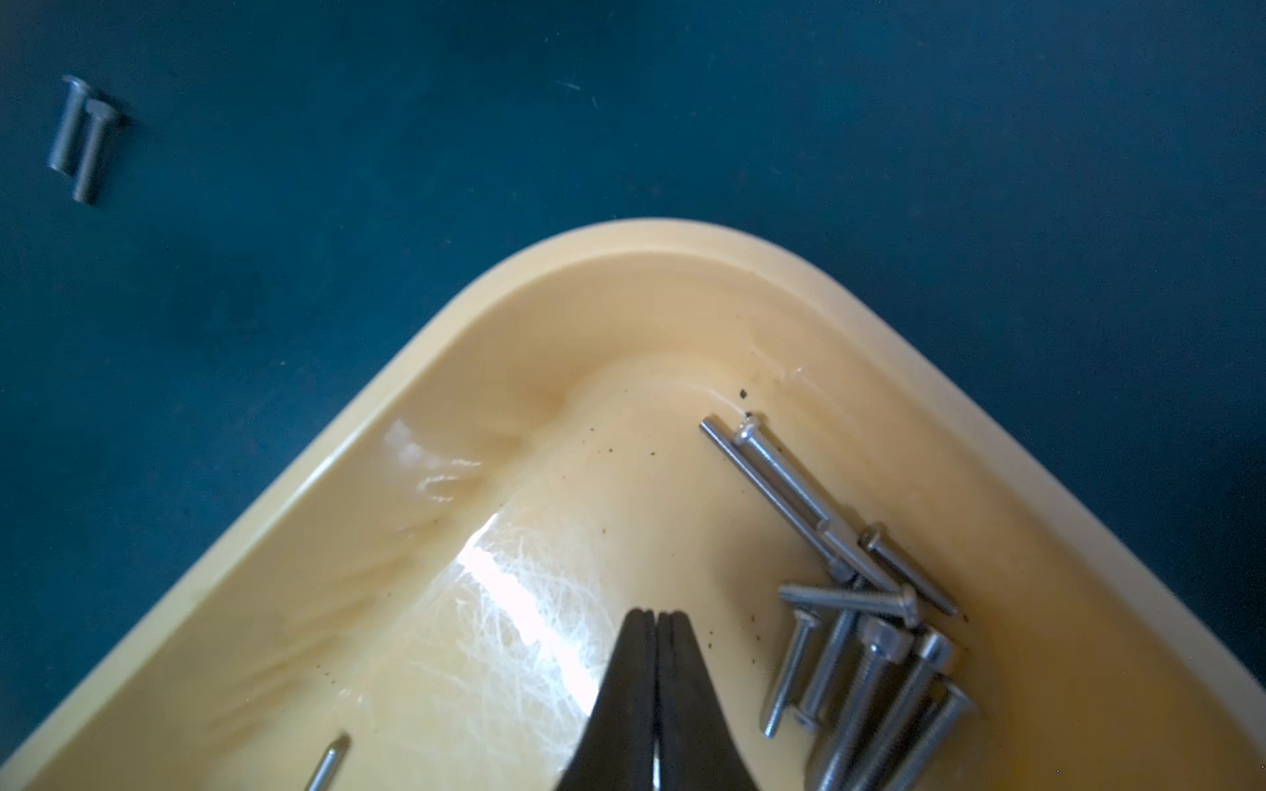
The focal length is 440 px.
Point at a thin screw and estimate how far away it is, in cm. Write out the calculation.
Position in the image: (806, 621)
Edge pixels: (768, 737), (808, 612)
Apparent size = √((808 - 768)² + (737 - 612)²) = 131 px
Real size ≈ 3.4 cm
Depth = focal length × real size / apparent size = 440 × 3.4 / 131 = 11.4 cm
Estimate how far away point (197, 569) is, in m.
0.080
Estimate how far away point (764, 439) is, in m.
0.130
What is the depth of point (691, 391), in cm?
13.8
